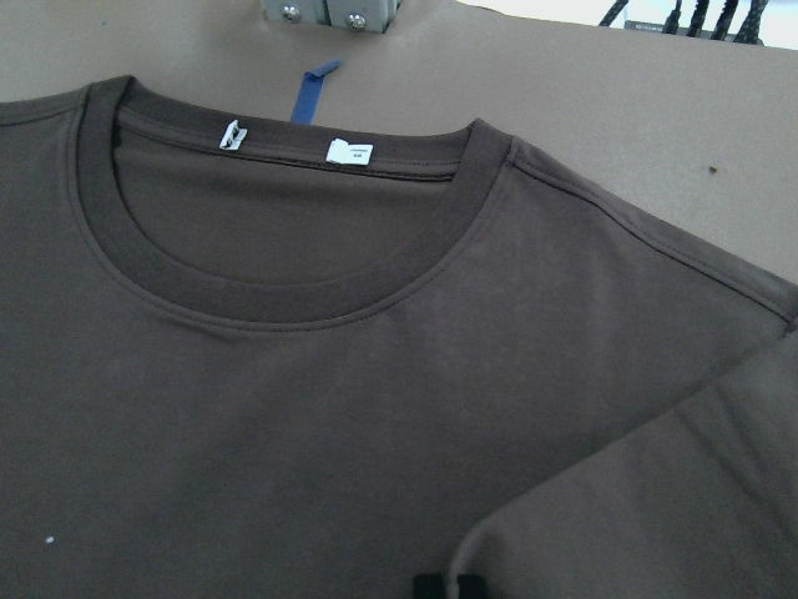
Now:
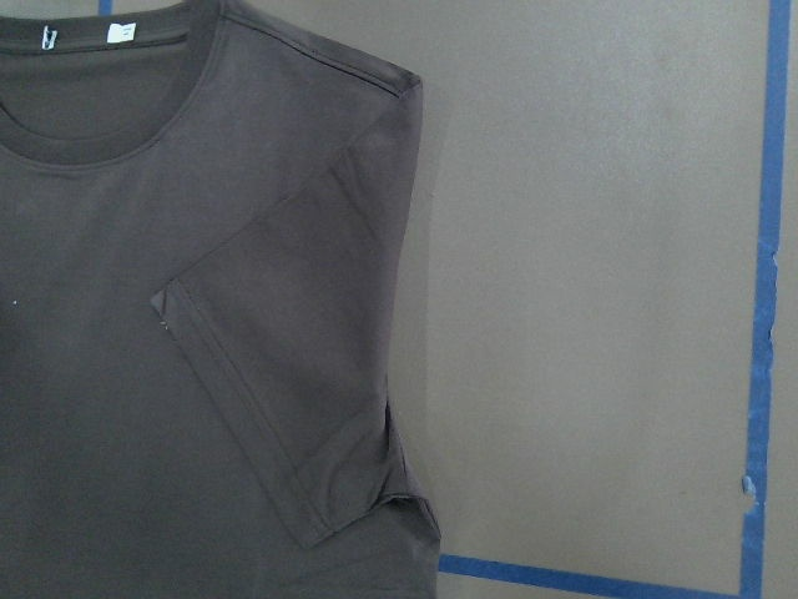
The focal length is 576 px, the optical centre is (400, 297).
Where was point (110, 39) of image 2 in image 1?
[331, 157]
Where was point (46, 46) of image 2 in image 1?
[227, 146]
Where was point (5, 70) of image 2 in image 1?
[150, 163]
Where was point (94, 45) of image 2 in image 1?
[302, 159]
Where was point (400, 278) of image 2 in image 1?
out of view
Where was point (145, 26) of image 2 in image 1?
[385, 152]
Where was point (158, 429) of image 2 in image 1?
out of view
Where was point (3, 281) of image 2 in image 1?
[40, 494]
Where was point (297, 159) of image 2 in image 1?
[621, 383]
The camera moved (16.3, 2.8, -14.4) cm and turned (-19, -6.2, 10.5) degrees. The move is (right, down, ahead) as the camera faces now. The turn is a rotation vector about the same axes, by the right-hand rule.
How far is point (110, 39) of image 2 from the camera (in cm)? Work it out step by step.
In image 1: (331, 157)
Lens distortion: small
With the camera's turn undone = (331, 157) rotated by (19, 6.2, -10.5) degrees = (341, -56)
Parallax in x = 341 - 110 = 231 px
Pixels from centre = 341 - 400 = -59 px
Depth = (focal length * move right - pixels from centre * move ahead) / parallax = (576 * 16.3 - (-59) * (-14.4)) / 231 = (9388.8 - 849.6) / 231 = 8539.2 / 231 = 37.0 cm
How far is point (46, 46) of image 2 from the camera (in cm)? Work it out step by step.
In image 1: (227, 146)
Lens distortion: small
With the camera's turn undone = (227, 146) rotated by (19, 6.2, -10.5) degrees = (227, -42)
Parallax in x = 227 - 46 = 181 px
Pixels from centre = 227 - 400 = -173 px
Depth = (focal length * move right - pixels from centre * move ahead) / parallax = (576 * 16.3 - (-173) * (-14.4)) / 181 = (9388.8 - 2491.2) / 181 = 6897.6 / 181 = 38.1 cm
